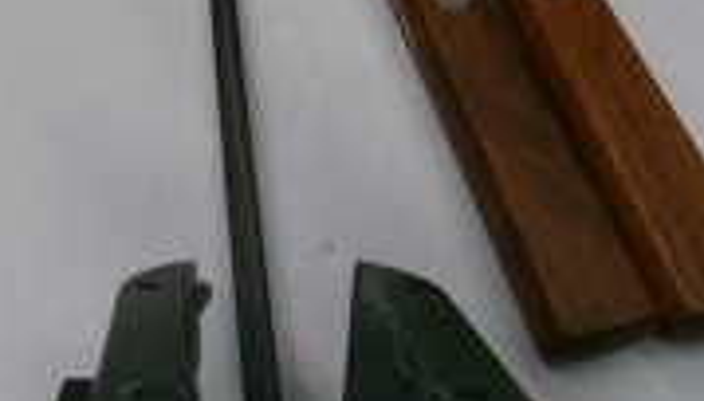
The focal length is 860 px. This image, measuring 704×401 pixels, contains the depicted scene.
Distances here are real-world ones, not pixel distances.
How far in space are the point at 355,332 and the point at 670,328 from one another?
0.05 meters

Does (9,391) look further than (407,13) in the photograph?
No

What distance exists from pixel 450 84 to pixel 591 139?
22mm

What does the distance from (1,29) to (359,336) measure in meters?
0.10

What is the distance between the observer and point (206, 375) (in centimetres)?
11.9

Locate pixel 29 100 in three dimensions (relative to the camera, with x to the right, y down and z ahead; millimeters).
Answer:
(-55, -17, 140)

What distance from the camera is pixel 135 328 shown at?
0.08m

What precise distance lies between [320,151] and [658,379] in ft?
0.19

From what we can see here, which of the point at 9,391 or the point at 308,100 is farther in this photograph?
the point at 308,100

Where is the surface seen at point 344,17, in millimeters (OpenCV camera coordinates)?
(-2, -32, 154)

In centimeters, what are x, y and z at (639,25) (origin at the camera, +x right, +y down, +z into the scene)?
(4.7, -2.9, 15.8)

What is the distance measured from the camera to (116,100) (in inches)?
5.58

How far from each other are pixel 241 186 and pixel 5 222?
3.8cm

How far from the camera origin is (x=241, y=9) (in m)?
0.15

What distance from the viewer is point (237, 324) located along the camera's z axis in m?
0.12

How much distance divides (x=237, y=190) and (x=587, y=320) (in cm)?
5.3

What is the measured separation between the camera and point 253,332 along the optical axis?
0.399 feet

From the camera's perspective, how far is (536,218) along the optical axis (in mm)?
128

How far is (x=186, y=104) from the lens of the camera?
0.14 meters

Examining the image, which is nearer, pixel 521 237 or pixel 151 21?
pixel 521 237

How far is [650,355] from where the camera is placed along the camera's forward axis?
129mm
